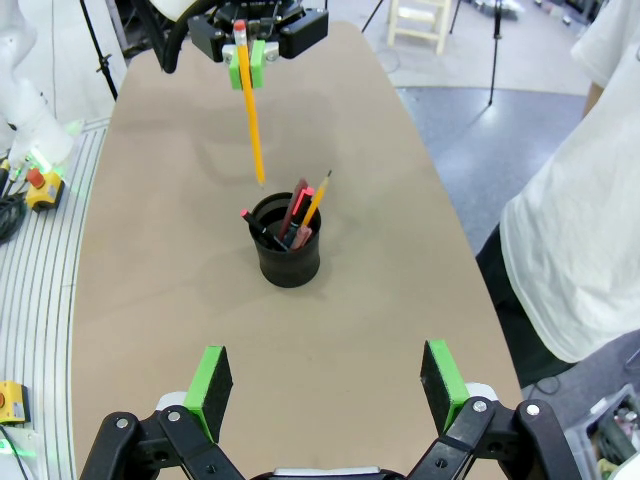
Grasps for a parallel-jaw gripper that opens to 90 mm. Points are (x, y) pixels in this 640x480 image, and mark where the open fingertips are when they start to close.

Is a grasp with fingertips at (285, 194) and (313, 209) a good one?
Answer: No

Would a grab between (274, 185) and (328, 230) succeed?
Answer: Yes

